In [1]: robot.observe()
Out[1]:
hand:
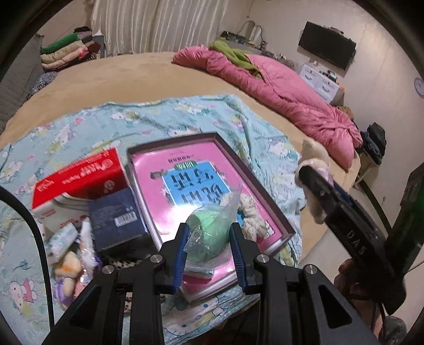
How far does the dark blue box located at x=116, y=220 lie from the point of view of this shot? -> The distance from the camera to the dark blue box located at x=116, y=220 is 18.2 cm.
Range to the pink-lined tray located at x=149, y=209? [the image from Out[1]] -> The camera is separated from the pink-lined tray located at x=149, y=209 by 26.3 cm.
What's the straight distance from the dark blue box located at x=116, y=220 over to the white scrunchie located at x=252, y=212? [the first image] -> The distance of the dark blue box located at x=116, y=220 from the white scrunchie located at x=252, y=212 is about 21.7 cm.
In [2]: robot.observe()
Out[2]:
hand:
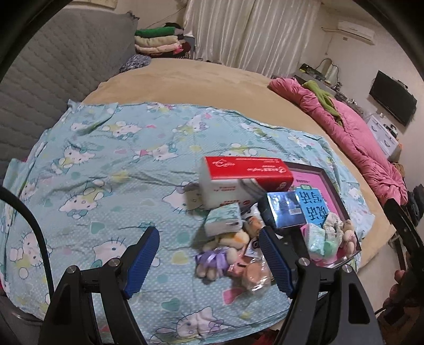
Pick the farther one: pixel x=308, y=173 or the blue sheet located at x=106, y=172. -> For pixel x=308, y=173 versus the blue sheet located at x=106, y=172, the deeper object is pixel x=308, y=173.
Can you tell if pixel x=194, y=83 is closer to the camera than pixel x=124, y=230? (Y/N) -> N
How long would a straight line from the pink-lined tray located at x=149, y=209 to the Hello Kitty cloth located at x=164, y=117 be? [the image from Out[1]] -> The straight-line distance between the pink-lined tray located at x=149, y=209 and the Hello Kitty cloth located at x=164, y=117 is 31.4 cm.
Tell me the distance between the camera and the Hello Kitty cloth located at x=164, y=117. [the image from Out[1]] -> The Hello Kitty cloth located at x=164, y=117 lies at roughly 45.1 cm from the camera.
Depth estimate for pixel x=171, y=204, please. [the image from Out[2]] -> The z-distance from the camera to pixel x=171, y=204 is 30.4 cm.
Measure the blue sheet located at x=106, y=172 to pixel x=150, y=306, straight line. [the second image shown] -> The 3D distance between the blue sheet located at x=106, y=172 and pixel x=150, y=306 comes to 27.4 cm.
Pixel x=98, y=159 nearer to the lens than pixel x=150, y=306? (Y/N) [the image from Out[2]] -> N
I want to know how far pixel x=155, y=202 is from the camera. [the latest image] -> The camera sees pixel x=155, y=202 at a depth of 29.8 cm.
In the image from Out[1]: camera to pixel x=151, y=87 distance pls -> Relative to the camera, pixel x=151, y=87 sits at a depth of 57.2 cm.
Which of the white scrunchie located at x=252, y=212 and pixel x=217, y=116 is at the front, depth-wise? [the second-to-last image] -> For the white scrunchie located at x=252, y=212 versus pixel x=217, y=116, closer to the camera is the white scrunchie located at x=252, y=212.
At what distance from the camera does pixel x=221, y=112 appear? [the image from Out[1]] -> Pixel x=221, y=112 is at a depth of 54.4 cm.
